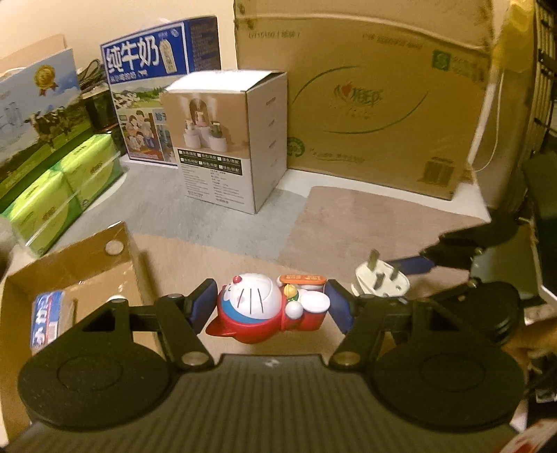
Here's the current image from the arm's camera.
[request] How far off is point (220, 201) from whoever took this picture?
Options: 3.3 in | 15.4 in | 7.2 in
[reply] 15.4 in
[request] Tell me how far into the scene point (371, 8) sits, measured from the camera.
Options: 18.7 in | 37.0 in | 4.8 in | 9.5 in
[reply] 9.5 in
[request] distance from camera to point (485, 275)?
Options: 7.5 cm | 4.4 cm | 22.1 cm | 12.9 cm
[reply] 12.9 cm
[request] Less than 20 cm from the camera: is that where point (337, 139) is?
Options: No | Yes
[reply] No
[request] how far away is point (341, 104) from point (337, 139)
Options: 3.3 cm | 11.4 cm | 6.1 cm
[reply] 6.1 cm
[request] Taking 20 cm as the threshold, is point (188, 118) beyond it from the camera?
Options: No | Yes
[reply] Yes
